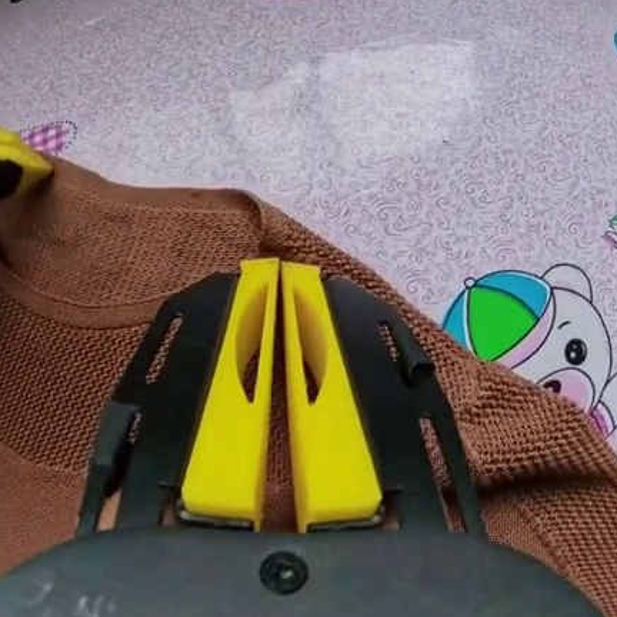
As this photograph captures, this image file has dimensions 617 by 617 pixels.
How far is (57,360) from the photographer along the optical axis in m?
0.18

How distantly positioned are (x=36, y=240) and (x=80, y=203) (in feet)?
0.12

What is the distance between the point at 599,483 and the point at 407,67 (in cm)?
26.2

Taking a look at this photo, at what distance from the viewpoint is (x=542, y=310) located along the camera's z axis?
0.19m

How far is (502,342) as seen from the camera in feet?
0.63

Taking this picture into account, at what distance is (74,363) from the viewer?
7.30 inches

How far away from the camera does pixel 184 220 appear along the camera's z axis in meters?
0.20

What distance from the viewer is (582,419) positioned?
15.3 cm

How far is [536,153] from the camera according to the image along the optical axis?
0.685 feet

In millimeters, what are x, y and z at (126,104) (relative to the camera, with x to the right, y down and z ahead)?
(-119, -130, 221)

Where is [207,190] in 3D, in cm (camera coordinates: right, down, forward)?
(-5.4, -6.2, 20.3)

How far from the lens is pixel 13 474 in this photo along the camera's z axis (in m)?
0.17

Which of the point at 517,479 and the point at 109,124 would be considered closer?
the point at 517,479

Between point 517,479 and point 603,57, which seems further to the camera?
point 603,57

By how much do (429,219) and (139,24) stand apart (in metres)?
0.25

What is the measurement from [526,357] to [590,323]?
46 millimetres

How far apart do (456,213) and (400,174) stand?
3.7 centimetres

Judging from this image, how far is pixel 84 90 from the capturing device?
0.740ft

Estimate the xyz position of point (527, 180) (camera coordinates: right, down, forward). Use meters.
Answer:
(0.129, -0.071, 0.206)

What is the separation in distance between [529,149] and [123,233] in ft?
0.79
